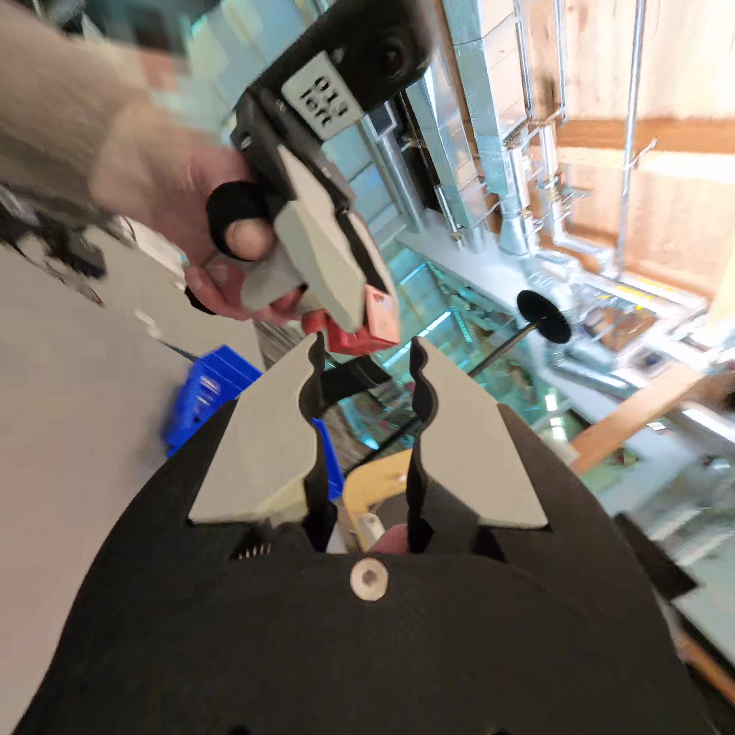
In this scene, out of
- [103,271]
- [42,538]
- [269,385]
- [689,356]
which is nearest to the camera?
[269,385]

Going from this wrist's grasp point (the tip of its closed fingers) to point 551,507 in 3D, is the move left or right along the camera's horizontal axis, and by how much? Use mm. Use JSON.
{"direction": "right", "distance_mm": 38}

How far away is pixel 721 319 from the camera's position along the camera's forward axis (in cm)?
204.6

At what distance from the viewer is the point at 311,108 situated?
18.0 centimetres

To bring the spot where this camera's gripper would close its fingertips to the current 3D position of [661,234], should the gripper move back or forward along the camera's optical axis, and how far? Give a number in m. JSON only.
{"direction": "forward", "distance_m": 2.448}

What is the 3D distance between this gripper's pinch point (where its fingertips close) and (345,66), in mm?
143

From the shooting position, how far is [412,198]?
4617mm

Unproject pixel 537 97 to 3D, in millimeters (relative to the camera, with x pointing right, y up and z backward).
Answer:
(1476, 2347, -2680)

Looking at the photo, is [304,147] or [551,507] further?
[304,147]

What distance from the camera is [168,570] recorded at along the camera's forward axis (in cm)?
5.4

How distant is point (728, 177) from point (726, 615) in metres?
3.627

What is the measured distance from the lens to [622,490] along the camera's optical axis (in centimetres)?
312.0

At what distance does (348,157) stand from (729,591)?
6.606m

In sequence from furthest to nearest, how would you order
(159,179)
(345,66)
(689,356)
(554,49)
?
(554,49) → (689,356) → (159,179) → (345,66)

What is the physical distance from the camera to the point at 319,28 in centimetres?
15.2

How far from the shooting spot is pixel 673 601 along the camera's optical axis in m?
1.191

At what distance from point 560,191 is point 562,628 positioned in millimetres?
3928

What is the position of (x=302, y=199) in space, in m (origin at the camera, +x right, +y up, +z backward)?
(-0.026, 0.068, -0.124)

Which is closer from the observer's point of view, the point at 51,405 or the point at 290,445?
the point at 290,445

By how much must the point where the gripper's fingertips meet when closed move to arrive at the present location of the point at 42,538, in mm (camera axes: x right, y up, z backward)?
(-271, -158, -105)

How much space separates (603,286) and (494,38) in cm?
202.0

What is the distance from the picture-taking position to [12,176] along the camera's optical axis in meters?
0.187

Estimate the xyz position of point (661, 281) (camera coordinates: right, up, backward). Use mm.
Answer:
(2677, 783, -2810)

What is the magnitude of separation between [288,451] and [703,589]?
15.390ft

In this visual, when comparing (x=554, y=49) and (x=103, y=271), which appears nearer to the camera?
(x=103, y=271)

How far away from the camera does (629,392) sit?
3038 mm

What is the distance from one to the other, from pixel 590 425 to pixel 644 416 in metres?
1.743
